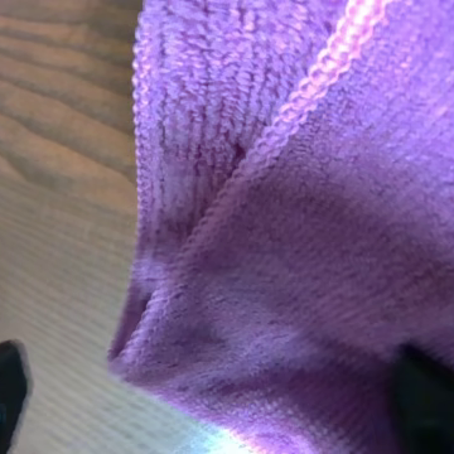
- Please estimate the fingertips' distance from the purple cloth seen at (375, 191). Reply in plain English.
- From the end effector fingertips to the purple cloth seen at (375, 191) it is 0.056 meters.
